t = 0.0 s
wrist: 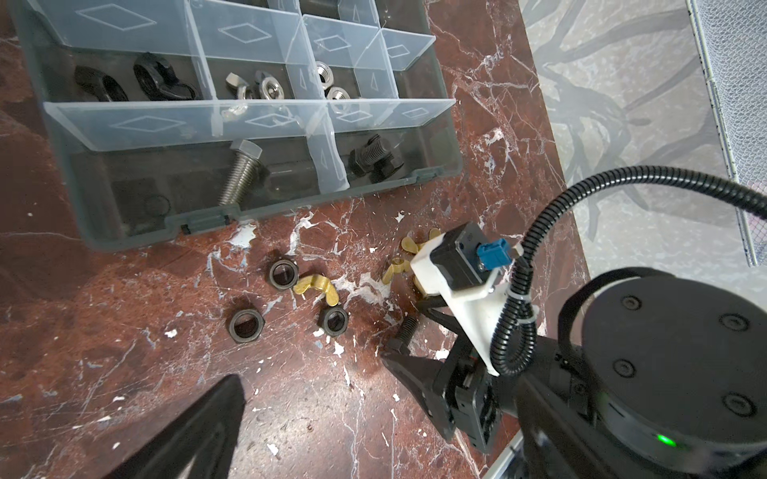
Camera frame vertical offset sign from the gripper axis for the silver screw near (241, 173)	Up.
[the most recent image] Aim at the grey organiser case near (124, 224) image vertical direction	Up.
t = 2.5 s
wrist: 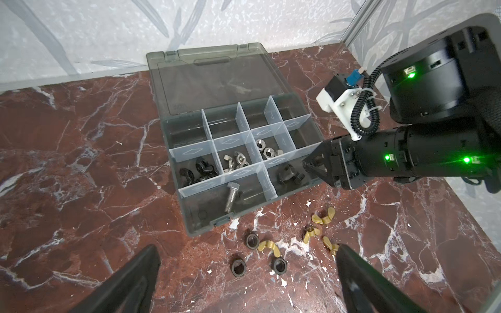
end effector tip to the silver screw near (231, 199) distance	0.226m.
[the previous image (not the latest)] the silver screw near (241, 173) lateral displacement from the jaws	0.105m left.
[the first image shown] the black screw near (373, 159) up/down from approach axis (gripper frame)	0.035m up.
